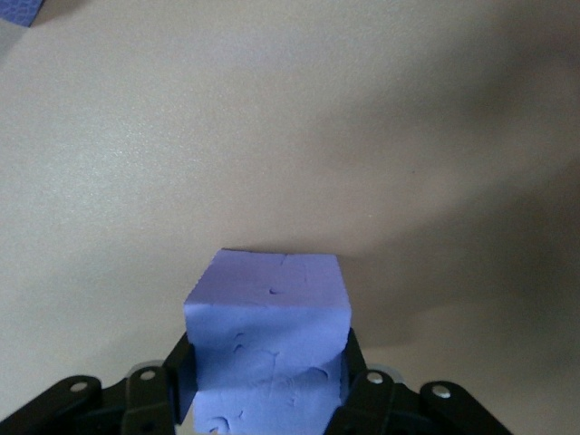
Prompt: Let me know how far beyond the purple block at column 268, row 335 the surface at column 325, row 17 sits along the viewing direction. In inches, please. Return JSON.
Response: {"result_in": 0.8}

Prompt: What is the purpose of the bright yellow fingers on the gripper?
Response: The gripper's fingers are black, not yellow.

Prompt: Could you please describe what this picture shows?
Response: A black gripper holds a bluish-purple foam-like block above a pale surface with soft shadows, and part of another bluish object is visible in the top left corner.

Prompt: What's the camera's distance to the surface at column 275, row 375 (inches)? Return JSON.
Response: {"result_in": 5.4}

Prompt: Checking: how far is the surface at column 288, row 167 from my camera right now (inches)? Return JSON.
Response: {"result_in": 6.7}

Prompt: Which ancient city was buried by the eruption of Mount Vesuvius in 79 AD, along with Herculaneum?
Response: Pompeii

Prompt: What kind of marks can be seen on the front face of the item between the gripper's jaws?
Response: It has small dents, nicks and curved creases.

